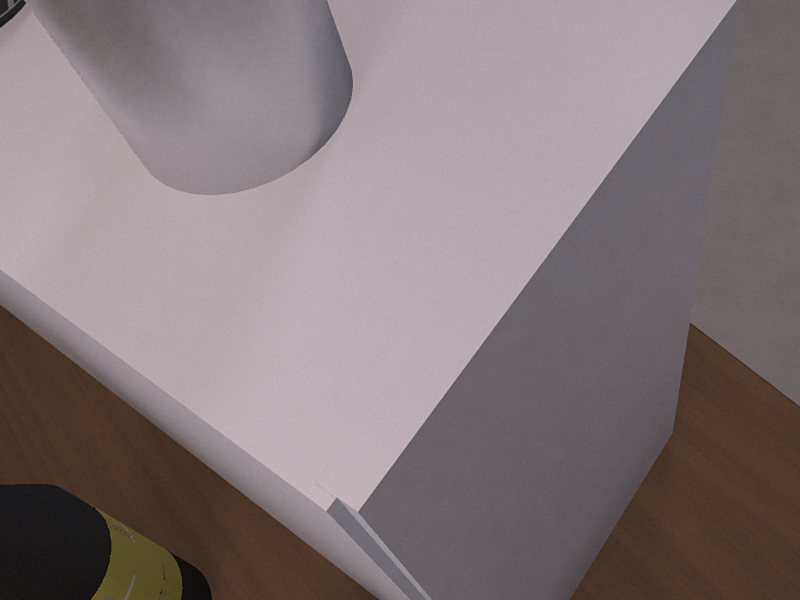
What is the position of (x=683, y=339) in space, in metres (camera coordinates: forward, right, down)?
(0.368, 0.127, 0.018)

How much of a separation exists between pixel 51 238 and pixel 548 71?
0.468 ft

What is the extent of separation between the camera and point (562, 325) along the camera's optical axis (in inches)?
8.62

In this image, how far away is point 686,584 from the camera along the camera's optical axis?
1.393 feet

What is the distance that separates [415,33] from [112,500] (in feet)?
1.307

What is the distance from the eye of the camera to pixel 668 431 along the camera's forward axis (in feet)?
1.485

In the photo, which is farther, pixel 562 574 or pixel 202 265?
pixel 562 574

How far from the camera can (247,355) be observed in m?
0.192

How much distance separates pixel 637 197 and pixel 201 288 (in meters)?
0.118

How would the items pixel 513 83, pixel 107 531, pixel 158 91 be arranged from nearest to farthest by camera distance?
pixel 158 91
pixel 513 83
pixel 107 531

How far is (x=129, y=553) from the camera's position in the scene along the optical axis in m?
0.394

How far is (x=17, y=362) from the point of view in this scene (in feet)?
1.967

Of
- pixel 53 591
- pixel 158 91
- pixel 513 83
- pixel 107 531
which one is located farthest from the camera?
pixel 107 531

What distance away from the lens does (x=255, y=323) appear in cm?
19.6

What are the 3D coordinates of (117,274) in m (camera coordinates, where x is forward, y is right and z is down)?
(0.214, -0.074, -0.007)

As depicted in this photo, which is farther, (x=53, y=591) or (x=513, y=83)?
(x=53, y=591)

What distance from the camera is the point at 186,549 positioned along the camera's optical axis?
1.623 ft

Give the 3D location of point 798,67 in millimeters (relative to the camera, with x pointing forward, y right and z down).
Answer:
(1749, 849, -496)

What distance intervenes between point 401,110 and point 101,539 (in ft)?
0.847

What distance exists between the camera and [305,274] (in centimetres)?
20.1

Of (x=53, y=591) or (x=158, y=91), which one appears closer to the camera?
(x=158, y=91)

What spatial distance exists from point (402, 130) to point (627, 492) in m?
0.284

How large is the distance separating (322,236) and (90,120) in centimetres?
9.5
